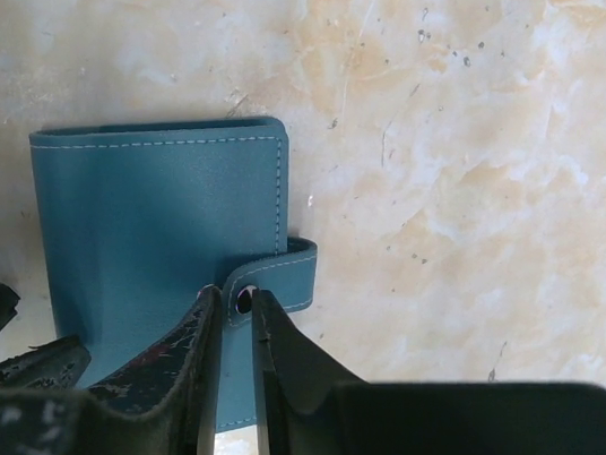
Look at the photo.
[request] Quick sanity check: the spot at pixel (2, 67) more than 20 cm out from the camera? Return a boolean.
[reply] false
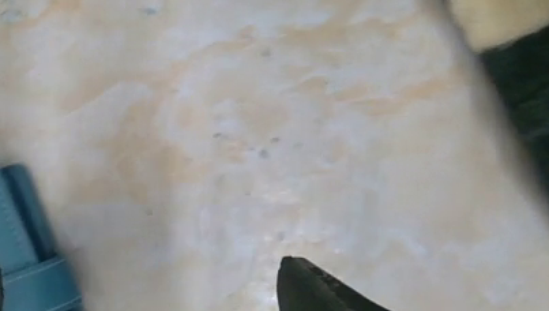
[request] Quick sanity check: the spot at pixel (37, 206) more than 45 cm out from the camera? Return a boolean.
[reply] false
